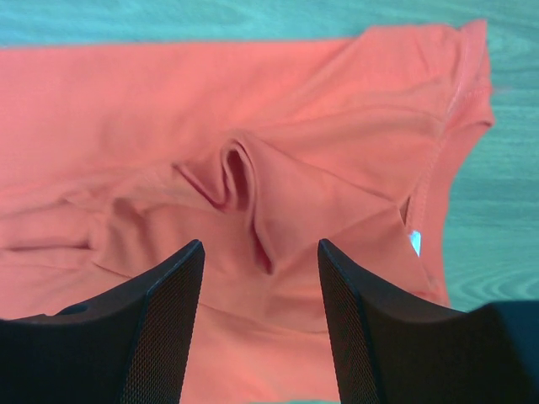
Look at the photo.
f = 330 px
Would the hand remain short of the orange cloth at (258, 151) following a 170 mm forward move along its axis? No
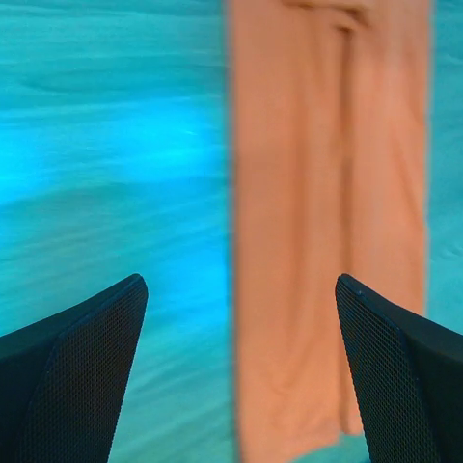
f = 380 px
Would the hand remain short of the orange cloth at (330, 81) following a 500 mm forward move along its axis? No
